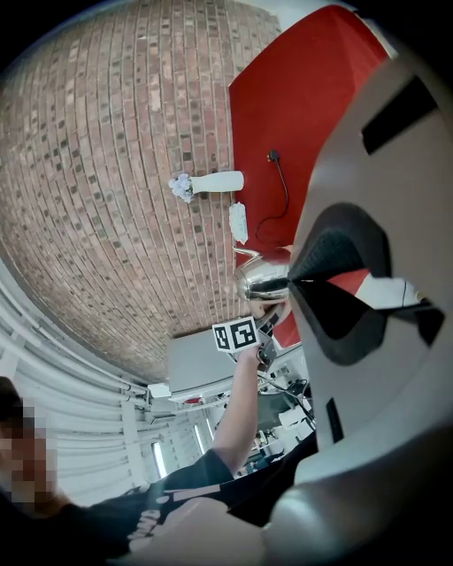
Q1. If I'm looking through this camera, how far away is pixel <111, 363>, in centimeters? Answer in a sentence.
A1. The distance between the camera and pixel <111, 363> comes out to 134.2 cm.

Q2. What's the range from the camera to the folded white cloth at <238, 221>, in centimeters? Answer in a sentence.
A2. Looking through the camera, the folded white cloth at <238, 221> is about 63.6 cm away.

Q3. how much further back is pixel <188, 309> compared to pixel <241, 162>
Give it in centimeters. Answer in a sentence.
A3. The range offset of pixel <188, 309> beyond pixel <241, 162> is 63.0 cm.

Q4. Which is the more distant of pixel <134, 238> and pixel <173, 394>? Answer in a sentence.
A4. Of pixel <134, 238> and pixel <173, 394>, the more remote from the camera is pixel <173, 394>.

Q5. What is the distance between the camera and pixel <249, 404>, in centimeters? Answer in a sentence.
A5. From where the picture was taken, pixel <249, 404> is about 23.3 cm away.

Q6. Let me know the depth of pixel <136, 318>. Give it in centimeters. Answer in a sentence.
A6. Pixel <136, 318> is at a depth of 100.3 cm.

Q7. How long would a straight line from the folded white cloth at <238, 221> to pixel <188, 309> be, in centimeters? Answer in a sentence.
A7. The distance from the folded white cloth at <238, 221> to pixel <188, 309> is 82.5 cm.

